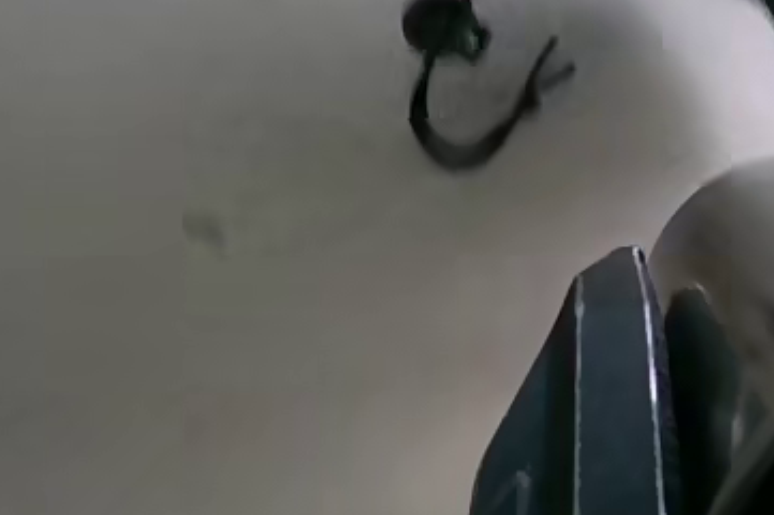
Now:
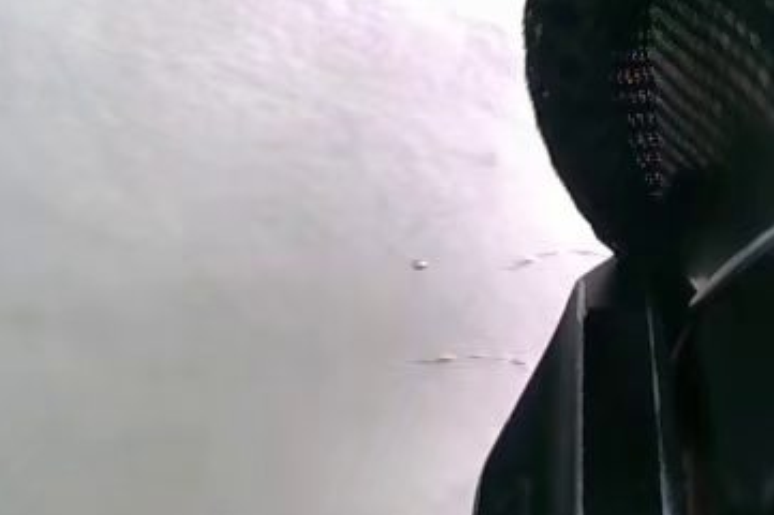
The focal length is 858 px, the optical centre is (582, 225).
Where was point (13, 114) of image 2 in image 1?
out of view
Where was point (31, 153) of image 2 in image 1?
out of view
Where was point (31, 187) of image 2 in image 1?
out of view
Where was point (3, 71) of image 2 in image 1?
out of view
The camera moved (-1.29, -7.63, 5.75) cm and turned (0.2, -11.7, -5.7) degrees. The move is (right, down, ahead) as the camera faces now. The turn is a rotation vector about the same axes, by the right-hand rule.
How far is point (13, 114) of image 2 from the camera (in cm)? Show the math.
Same point in image 1: out of view, so can't triangulate
Estimated depth ≈ 15.8 cm
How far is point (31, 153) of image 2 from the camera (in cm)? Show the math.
Same point in image 1: out of view, so can't triangulate
Estimated depth ≈ 15.5 cm
